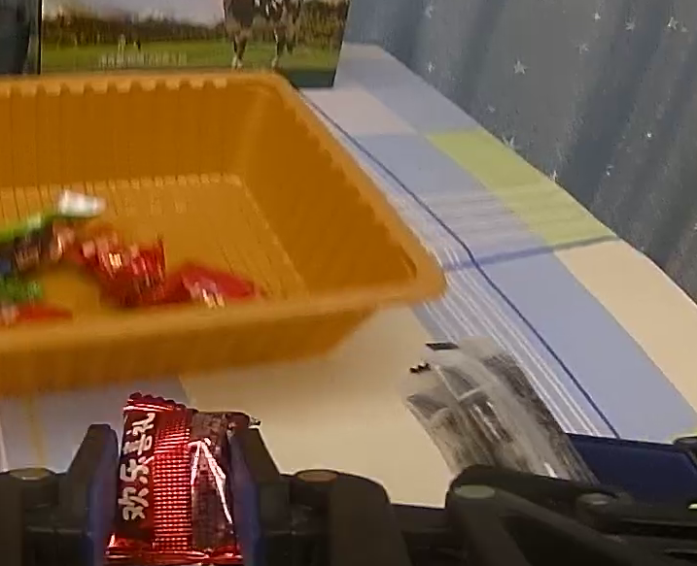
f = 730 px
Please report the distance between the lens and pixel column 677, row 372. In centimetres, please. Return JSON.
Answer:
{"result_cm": 44.2}
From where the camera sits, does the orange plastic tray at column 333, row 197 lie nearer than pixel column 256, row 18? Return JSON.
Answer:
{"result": true}
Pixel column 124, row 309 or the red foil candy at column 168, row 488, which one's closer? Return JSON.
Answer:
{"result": "red foil candy at column 168, row 488"}
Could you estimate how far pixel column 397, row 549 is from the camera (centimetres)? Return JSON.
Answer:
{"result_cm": 8.3}
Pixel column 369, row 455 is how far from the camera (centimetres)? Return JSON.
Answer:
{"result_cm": 32.8}
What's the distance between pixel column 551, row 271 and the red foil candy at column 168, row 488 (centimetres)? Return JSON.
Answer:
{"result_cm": 40.3}
